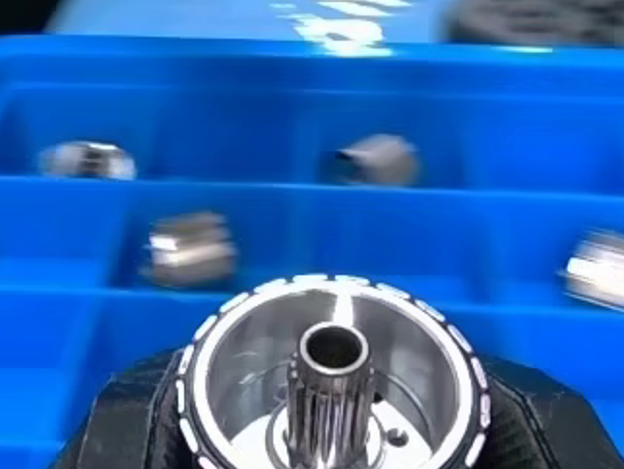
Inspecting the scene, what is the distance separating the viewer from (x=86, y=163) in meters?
0.24

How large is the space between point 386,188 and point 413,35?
20.9cm

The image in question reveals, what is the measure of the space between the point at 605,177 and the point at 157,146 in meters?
0.15

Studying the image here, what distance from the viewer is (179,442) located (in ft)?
0.26

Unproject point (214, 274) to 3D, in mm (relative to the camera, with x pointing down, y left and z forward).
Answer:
(11, 28, 211)

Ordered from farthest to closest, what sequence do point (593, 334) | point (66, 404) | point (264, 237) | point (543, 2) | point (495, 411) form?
point (543, 2) > point (264, 237) > point (593, 334) > point (66, 404) > point (495, 411)

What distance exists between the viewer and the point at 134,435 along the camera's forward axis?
7.2 cm

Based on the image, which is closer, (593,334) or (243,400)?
(243,400)

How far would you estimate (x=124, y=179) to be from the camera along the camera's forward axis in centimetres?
24.5

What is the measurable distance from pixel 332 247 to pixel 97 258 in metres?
0.07

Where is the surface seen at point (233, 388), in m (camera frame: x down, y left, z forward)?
(0.018, 0.009, 0.086)

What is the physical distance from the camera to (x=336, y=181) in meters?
0.25

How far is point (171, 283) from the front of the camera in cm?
20.9

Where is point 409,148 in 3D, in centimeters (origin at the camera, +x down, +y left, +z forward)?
(-2.8, -3.2, 26.2)

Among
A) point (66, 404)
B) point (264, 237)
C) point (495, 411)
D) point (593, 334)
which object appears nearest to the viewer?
point (495, 411)

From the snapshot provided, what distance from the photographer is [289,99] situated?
25.6cm

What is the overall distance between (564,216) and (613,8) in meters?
0.19

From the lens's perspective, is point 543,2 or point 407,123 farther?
point 543,2

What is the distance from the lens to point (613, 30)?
0.36 meters

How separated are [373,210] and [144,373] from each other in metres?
0.15

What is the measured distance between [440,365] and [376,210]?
0.14m

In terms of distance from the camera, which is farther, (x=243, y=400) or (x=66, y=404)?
(x=66, y=404)

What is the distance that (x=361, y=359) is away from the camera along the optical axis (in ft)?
0.25
